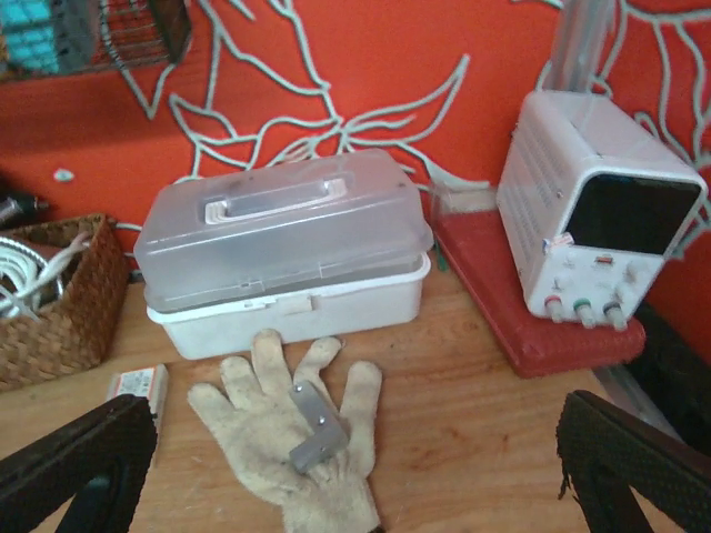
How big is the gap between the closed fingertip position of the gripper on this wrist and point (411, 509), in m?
0.263

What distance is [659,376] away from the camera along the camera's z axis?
0.375 metres

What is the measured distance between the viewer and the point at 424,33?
17.81 inches

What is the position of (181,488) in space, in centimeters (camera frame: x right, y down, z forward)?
(-13.3, 17.5, 33.5)

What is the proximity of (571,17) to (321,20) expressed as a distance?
26.1 centimetres

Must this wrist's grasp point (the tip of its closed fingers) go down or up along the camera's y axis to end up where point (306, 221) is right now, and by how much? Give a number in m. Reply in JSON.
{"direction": "up", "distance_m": 0.069}

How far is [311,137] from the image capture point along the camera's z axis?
1.663 ft

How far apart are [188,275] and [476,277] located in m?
0.281

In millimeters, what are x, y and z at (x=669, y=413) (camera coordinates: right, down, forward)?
(273, 129, 367)

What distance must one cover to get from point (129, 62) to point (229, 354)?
0.893ft

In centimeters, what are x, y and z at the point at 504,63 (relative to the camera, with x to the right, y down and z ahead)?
(17.2, -22.5, 48.1)

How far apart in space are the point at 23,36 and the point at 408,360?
1.268 ft

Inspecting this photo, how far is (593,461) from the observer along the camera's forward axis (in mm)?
82

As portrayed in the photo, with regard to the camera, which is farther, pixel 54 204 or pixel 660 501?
pixel 54 204

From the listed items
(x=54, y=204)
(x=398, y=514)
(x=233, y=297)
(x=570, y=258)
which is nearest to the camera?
(x=398, y=514)

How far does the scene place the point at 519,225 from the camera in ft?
1.410

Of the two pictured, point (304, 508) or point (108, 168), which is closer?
point (304, 508)

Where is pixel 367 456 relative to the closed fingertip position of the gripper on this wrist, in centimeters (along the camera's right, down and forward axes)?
(1.1, 11.6, 23.6)

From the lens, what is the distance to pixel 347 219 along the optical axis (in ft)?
1.219

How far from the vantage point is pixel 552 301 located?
0.367m

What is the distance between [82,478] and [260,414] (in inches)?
12.51

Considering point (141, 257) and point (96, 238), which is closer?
point (141, 257)

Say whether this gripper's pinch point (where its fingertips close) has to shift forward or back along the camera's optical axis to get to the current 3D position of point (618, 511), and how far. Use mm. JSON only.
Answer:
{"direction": "back", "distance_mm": 17}

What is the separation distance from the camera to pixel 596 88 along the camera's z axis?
1.526 ft

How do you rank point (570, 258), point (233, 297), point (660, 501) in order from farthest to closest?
point (233, 297), point (570, 258), point (660, 501)

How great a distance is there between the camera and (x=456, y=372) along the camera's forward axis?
40.2cm

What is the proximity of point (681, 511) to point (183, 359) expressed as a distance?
0.439 meters
